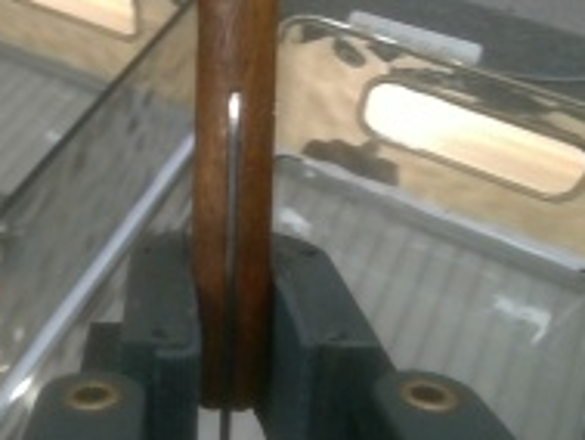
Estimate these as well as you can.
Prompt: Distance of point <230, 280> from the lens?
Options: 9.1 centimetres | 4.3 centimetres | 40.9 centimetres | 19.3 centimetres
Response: 9.1 centimetres

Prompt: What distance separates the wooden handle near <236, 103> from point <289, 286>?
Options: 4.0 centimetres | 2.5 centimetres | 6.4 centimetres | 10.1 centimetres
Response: 2.5 centimetres

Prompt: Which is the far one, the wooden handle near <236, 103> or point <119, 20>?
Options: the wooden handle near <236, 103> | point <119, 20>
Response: point <119, 20>

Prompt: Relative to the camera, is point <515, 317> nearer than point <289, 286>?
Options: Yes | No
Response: No

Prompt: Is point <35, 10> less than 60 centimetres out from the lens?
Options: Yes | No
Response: Yes

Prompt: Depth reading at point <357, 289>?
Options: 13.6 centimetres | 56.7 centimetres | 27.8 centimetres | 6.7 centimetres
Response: 27.8 centimetres

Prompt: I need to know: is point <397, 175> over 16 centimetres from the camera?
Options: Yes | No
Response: Yes

